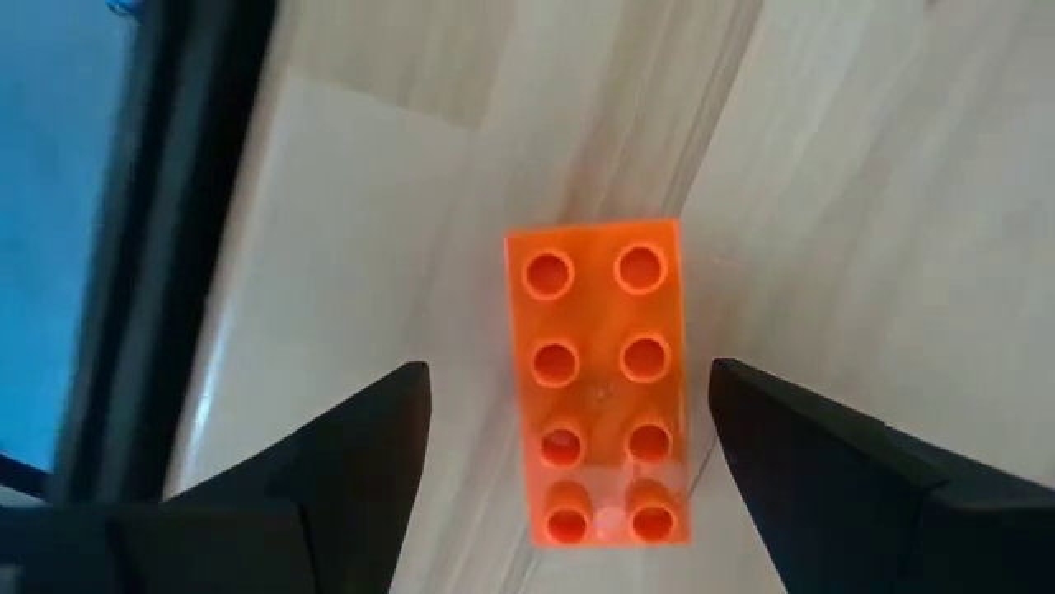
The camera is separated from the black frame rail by 12.2 cm.
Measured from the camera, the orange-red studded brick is 9.7 cm away.
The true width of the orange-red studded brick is 3.1 cm.
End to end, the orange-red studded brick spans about 6.0 cm.
